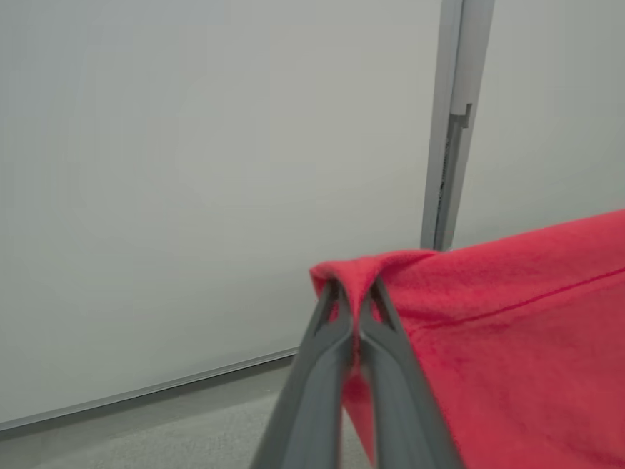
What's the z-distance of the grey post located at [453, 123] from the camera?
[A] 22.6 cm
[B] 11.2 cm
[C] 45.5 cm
[C] 45.5 cm
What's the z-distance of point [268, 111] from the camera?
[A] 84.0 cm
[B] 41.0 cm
[B] 41.0 cm
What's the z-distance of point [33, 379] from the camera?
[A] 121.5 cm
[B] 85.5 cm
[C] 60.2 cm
[C] 60.2 cm
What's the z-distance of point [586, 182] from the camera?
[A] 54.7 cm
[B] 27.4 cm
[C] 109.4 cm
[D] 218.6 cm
[A] 54.7 cm
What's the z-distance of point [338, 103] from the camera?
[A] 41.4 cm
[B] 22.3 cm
[A] 41.4 cm
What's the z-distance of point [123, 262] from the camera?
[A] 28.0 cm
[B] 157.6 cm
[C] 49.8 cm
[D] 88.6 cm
[C] 49.8 cm
